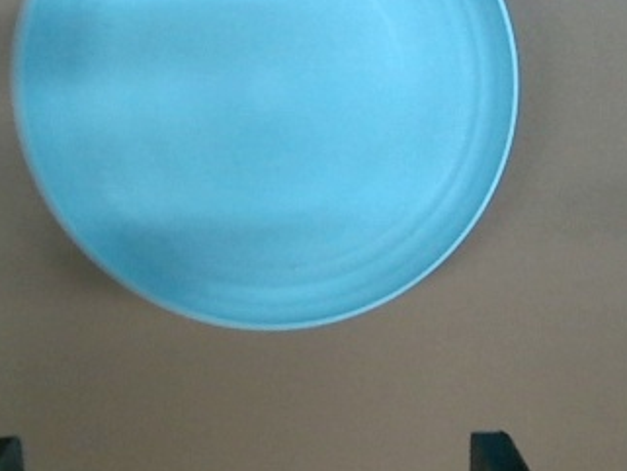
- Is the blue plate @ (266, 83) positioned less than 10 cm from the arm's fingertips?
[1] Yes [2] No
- 2
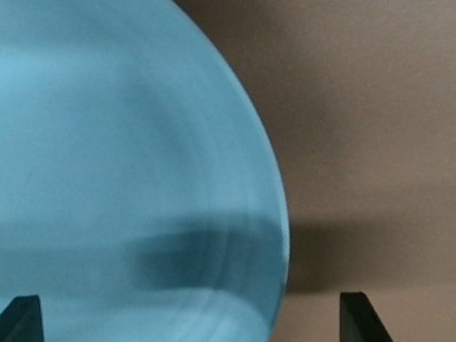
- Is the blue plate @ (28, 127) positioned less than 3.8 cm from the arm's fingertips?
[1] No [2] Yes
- 1
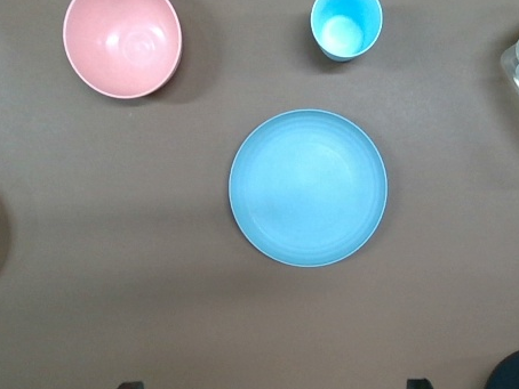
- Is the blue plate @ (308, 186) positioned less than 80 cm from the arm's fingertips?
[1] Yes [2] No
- 1
